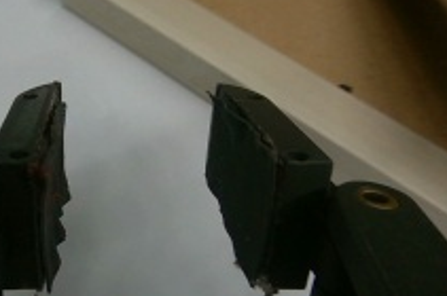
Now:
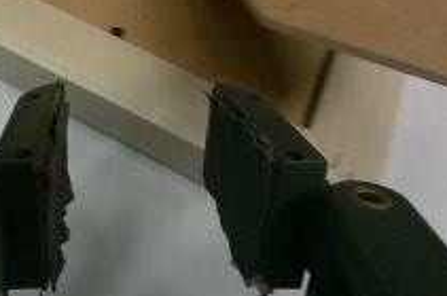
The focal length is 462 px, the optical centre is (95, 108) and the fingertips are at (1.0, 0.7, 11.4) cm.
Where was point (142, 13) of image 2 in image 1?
[366, 74]
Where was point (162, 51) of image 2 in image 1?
[388, 111]
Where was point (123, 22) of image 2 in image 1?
[350, 80]
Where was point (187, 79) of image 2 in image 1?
[421, 142]
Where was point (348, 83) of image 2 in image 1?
out of view
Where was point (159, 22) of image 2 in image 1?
[382, 84]
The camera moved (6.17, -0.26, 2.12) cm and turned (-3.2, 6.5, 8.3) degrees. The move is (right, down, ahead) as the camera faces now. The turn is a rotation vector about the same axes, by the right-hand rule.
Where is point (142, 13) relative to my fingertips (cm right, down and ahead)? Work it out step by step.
Same point in image 1: (366, 74)
Lens distortion: small
With the camera's turn undone = (366, 74) rotated by (3.2, -6.5, -8.3) degrees = (293, 17)
Shift in x = 293 - 142 = 151 px
Pixels from centre = 293 - 95 = 198 px
Depth = (focal length · move right - pixels from centre · move ahead) / shift = (462 · 6.17 - 198 · 2.12) / 151 = (2850.54 - 419.76) / 151 = 2430.78 / 151 = 16.1 cm
Right of the camera = (x - centre x) · depth / focal length = (142 - 95) · 16.1 / 462 = 1.6 cm
Down from the camera = (y - centre y) · depth / focal length = (13 - 108) · 16.1 / 462 = -3.3 cm
Offset = (right, down, depth) - fingertips = (1.6, -3.3, 16.1) - (1.0, 0.7, 11.4) = (0.6, -4.0, 4.7) cm
Between the fingers? no
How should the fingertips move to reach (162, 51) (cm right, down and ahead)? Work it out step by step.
Same point in image 1: (388, 111)
Lens distortion: small
With the camera's turn undone = (388, 111) rotated by (3.2, -6.5, -8.3) degrees = (316, 50)
Shift in x = 316 - 162 = 154 px
Pixels from centre = 316 - 95 = 221 px
Depth = (focal length · move right - pixels from centre · move ahead) / shift = (462 · 6.17 - 221 · 2.12) / 154 = (2850.54 - 468.52) / 154 = 2382.02 / 154 = 15.5 cm
Right of the camera = (x - centre x) · depth / focal length = (162 - 95) · 15.5 / 462 = 2.2 cm
Down from the camera = (y - centre y) · depth / focal length = (51 - 108) · 15.5 / 462 = -1.9 cm
Offset = (right, down, depth) - fingertips = (2.2, -1.9, 15.5) - (1.0, 0.7, 11.4) = (1.2, -2.6, 4.1) cm
Between the fingers? no
